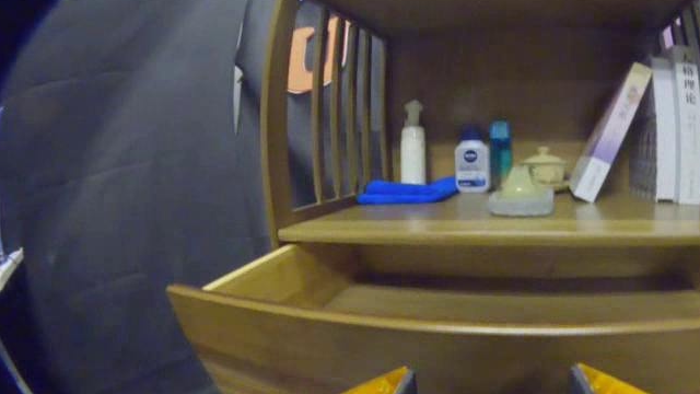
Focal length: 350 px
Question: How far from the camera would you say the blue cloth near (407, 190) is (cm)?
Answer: 52.0 centimetres

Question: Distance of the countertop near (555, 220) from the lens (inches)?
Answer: 11.4 inches

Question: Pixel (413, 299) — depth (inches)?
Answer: 16.0 inches

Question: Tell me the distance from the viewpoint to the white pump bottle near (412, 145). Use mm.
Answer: 607 millimetres

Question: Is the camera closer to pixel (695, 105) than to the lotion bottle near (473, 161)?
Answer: Yep

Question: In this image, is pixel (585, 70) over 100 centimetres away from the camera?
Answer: Nope

